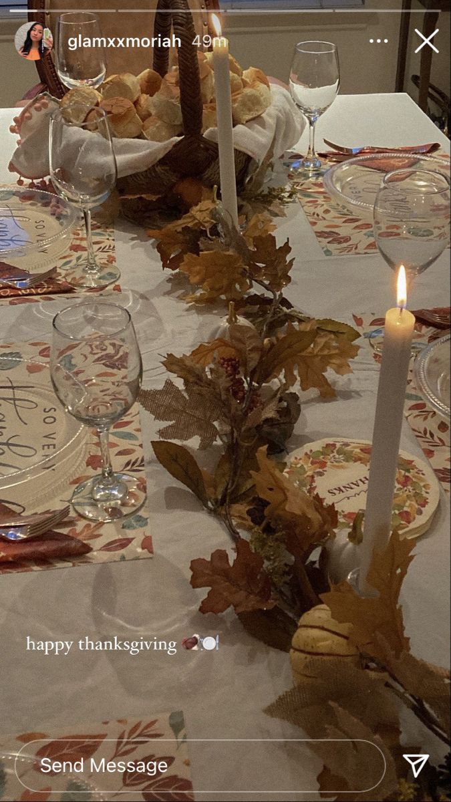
**Question:** Could you tell me how far apart the silverware at column 385, row 150 and the white taper candle at column 387, row 430 really are (cm)?
**Answer:** 112 cm.

**Question:** Actual length of the white taper candle at column 387, row 430, please. [cm]
**Answer:** 26 cm.

**Question:** Which one's nearer, the clear wine glass at column 99, row 393 or the silverware at column 385, row 150?
**Answer:** The clear wine glass.

**Question:** The clear wine glass at column 99, row 393, the silverware at column 385, row 150: bigger?
**Answer:** The clear wine glass.

**Question:** How far is the white taper candle at column 387, row 430 from me, looking through this camera (cm)?
**Answer:** 99 cm.

**Question:** Is the clear wine glass at column 99, row 393 more than 10 cm wide, edge to edge?
**Answer:** No.

